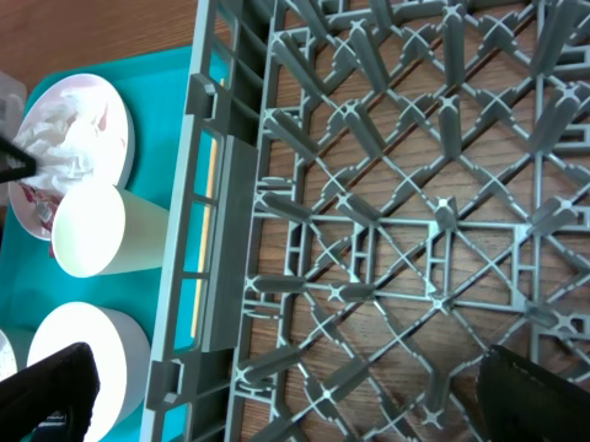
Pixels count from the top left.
### Would the NumPy slice img[:, :img.shape[1] // 2] include the part of the white bowl located at 114,173?
yes

### If you had to nudge the cup into the gripper's reach, which direction, right or left, in the camera frame would you nudge it?
right

### Suppose a robot drags the cup a little to the left. Relative to the image, is that away from the centre or toward the centre?
away from the centre

